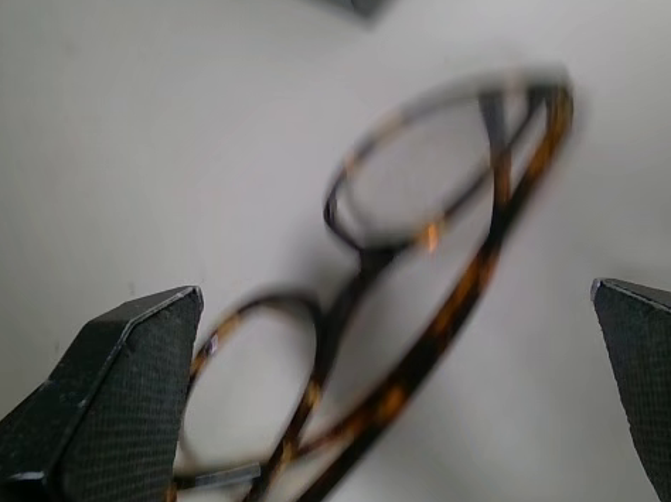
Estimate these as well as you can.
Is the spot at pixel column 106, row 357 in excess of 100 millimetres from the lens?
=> nope
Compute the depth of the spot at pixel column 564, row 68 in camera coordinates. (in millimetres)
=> approximately 133 millimetres
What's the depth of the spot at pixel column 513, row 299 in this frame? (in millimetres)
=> approximately 117 millimetres
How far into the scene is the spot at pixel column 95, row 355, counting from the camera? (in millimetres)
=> approximately 69 millimetres
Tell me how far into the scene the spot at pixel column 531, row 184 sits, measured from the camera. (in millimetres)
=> approximately 125 millimetres
